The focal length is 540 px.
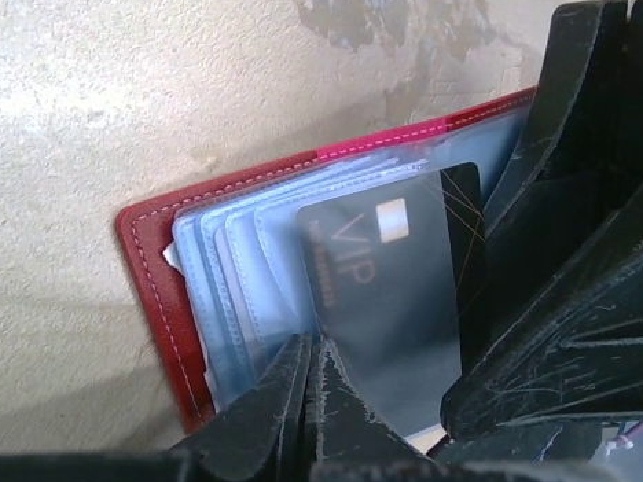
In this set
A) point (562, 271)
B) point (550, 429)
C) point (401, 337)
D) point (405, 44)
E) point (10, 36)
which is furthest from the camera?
point (550, 429)

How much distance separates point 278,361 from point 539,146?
0.101m

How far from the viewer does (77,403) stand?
0.398ft

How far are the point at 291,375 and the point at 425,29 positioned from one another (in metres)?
0.158

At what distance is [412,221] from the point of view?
149mm

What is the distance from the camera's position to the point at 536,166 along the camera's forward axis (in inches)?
6.12

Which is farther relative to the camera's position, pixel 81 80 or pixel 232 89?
pixel 232 89

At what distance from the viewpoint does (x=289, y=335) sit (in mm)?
143

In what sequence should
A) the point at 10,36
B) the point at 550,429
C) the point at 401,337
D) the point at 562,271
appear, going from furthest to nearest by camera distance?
the point at 550,429 > the point at 401,337 > the point at 562,271 > the point at 10,36

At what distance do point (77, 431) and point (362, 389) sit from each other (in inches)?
2.96

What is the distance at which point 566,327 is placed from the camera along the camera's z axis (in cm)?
12.7

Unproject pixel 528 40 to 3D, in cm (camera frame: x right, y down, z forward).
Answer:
(11.0, -10.7, 28.4)

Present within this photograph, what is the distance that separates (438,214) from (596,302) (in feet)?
0.154

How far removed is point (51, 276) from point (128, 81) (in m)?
0.048

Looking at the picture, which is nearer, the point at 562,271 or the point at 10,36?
the point at 10,36

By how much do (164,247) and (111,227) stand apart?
13mm

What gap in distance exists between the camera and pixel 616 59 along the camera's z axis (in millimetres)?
152

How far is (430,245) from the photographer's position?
0.498 feet

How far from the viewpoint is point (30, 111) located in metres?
0.112

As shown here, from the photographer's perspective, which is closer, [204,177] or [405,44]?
[204,177]

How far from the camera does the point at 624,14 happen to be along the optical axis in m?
0.149

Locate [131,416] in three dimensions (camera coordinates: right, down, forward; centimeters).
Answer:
(-4.7, 4.3, 13.1)

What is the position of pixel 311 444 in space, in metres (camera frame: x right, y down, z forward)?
(-0.001, 0.030, 0.078)
